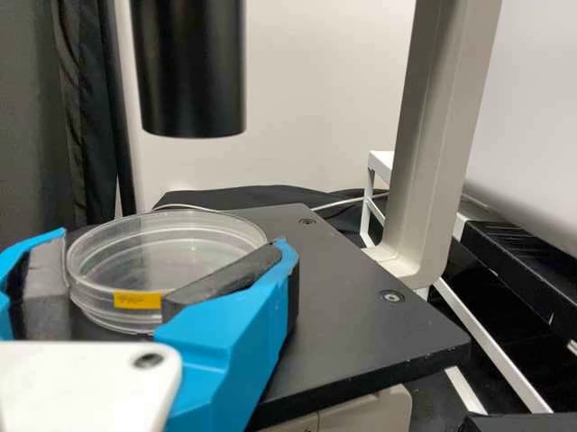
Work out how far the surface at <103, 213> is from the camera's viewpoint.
Roughly 0.778 m.
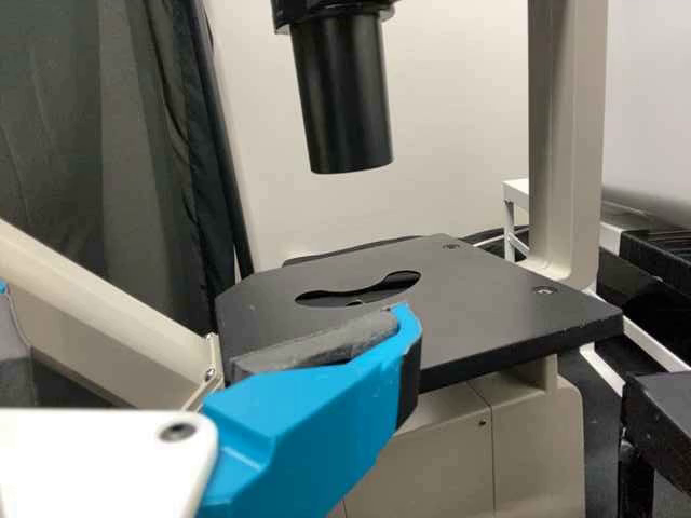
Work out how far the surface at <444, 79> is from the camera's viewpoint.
Roughly 0.827 m.
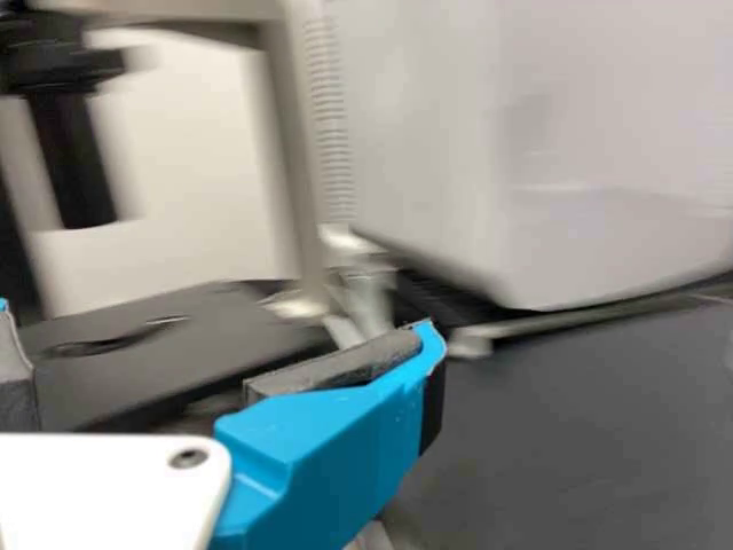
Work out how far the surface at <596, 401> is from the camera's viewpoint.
Roughly 0.265 m.
